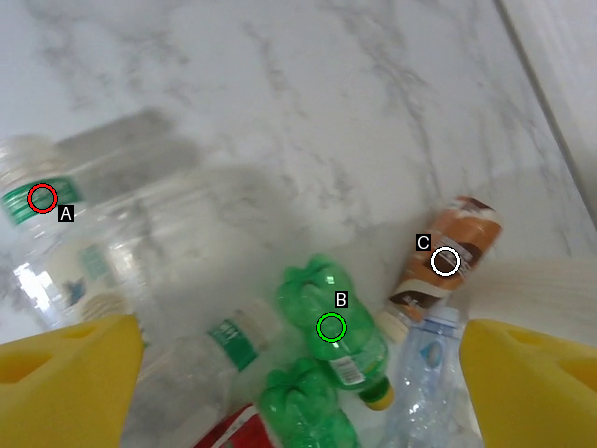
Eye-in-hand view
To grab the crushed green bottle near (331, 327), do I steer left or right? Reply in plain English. My answer: right.
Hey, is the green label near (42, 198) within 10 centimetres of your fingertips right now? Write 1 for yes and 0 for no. 0
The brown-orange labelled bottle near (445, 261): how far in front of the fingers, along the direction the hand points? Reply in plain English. I'd say 21.7 centimetres.
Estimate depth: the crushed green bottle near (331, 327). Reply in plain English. Approximately 28.6 centimetres.
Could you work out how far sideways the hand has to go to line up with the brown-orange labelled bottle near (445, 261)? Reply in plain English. Probably 13.6 centimetres right.
